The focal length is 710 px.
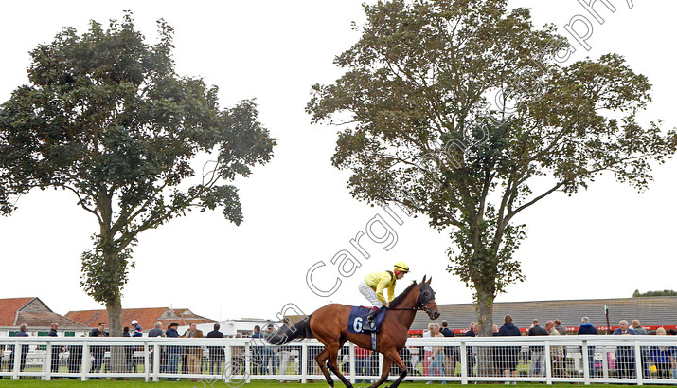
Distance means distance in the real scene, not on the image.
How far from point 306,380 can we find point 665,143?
15.8 meters

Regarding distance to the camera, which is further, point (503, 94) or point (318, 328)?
point (503, 94)

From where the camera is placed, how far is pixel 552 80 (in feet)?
80.4

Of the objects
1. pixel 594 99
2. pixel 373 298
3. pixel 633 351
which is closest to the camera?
pixel 373 298

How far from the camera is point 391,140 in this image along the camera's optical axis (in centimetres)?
2595

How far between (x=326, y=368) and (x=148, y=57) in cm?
1871

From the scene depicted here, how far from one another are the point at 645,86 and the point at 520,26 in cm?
470

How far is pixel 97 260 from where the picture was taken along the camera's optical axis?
25.9 m

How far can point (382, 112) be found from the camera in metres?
24.7

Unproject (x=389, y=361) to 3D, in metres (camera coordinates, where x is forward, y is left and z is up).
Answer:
(11.33, -0.81, -2.66)

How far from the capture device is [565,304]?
64.4 meters

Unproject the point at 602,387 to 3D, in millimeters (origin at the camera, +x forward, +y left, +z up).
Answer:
(13702, -5026, -3676)

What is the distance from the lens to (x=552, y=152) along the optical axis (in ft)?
81.8

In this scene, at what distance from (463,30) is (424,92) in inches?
100

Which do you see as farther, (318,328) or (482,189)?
(482,189)

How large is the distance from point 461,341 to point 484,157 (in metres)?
10.2

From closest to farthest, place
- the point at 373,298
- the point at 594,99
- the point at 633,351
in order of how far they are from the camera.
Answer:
the point at 373,298
the point at 633,351
the point at 594,99

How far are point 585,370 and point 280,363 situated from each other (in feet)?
22.0

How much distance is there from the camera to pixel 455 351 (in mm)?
15718

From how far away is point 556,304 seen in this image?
2552 inches

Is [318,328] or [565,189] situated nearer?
[318,328]

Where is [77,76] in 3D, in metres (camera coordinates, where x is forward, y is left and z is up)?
(26.29, 9.78, 4.39)

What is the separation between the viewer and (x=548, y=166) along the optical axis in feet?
82.0
